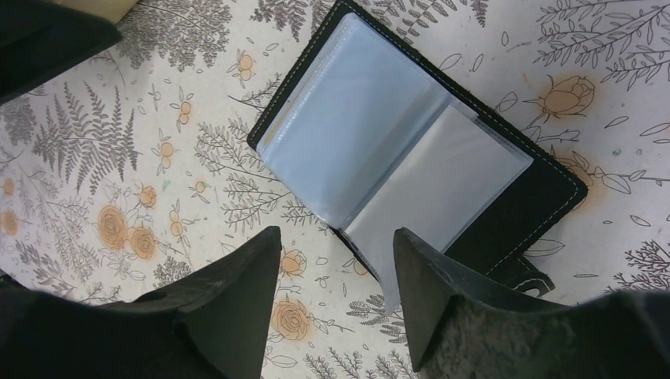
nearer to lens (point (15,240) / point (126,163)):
point (126,163)
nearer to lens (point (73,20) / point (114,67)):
point (73,20)
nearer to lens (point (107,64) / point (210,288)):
point (210,288)
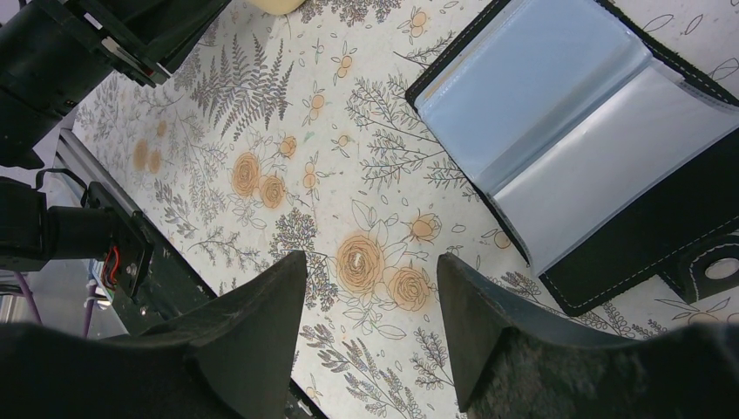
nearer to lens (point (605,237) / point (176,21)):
point (605,237)
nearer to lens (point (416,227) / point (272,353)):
point (272,353)
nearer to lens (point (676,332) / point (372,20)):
point (676,332)
